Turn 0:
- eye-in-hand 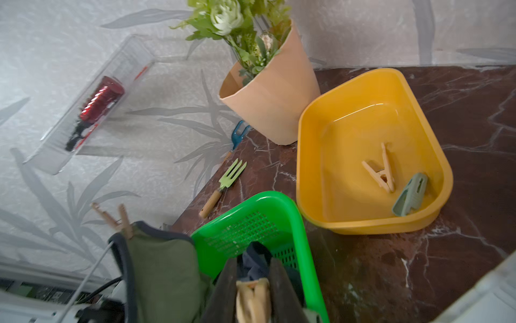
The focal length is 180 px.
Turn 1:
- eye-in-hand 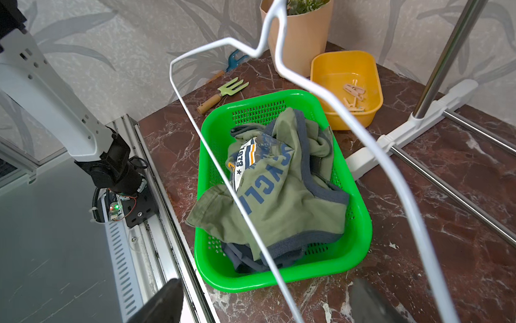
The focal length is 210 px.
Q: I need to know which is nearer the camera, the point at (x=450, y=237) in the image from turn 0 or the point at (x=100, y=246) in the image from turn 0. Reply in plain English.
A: The closer one is the point at (x=450, y=237) in the image from turn 0.
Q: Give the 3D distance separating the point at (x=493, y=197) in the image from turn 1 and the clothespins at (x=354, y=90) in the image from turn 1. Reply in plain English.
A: About 35.9 cm apart.
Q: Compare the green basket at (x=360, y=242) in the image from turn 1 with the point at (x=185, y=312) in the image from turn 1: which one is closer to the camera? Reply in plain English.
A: The green basket at (x=360, y=242) in the image from turn 1, it seems.
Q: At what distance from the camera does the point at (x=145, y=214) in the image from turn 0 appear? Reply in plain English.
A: It's roughly 65.7 cm from the lens.
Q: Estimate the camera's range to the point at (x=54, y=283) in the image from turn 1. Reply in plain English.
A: Approximately 44.0 cm.
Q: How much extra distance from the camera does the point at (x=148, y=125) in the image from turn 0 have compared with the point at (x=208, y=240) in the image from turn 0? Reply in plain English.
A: 22.4 cm behind.
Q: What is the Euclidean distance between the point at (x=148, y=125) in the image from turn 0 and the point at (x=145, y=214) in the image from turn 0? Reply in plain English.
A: That's roughly 30.4 cm.
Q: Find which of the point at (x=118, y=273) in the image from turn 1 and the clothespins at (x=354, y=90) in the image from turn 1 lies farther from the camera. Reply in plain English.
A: The clothespins at (x=354, y=90) in the image from turn 1, it's more distant.
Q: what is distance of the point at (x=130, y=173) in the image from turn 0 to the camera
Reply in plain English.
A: 58.8 cm.
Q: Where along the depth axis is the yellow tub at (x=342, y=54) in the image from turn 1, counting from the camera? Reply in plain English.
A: Roughly 60.3 cm.
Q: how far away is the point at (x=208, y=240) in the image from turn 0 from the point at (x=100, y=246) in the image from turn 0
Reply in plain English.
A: I get 56.4 cm.
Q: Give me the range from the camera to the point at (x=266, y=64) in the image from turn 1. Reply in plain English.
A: Roughly 75.6 cm from the viewpoint.
